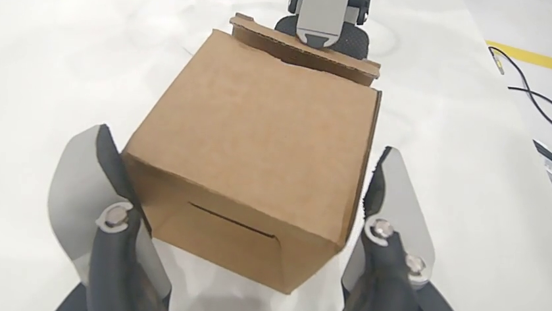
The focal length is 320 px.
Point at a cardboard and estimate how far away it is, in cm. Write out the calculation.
Pixel: (246, 164)
Endpoints: (150, 112), (361, 189)
Size in pixels = sqrt((361 - 150)**2 + (189 - 112)**2) = 225 px
Physical size ~ 7.9 cm
Depth = focal length * physical size / size in pixels = 320 * 7.9 / 225 = 11.2 cm
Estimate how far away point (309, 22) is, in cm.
14.7
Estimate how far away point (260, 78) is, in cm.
13.0
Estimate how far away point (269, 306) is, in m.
0.154
